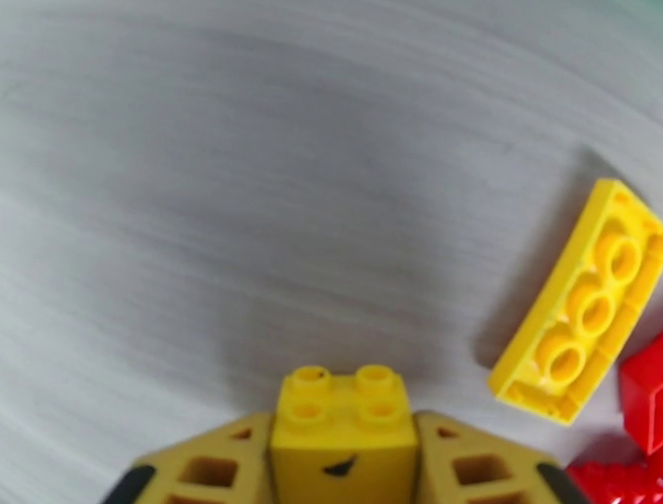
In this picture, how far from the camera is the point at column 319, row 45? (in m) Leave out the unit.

0.090

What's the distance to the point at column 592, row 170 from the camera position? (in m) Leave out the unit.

0.095

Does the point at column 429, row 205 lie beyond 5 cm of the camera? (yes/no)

yes

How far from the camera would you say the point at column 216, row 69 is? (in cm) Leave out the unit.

9.1

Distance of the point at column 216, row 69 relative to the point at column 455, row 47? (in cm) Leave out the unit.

5.9

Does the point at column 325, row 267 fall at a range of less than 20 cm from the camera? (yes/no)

yes

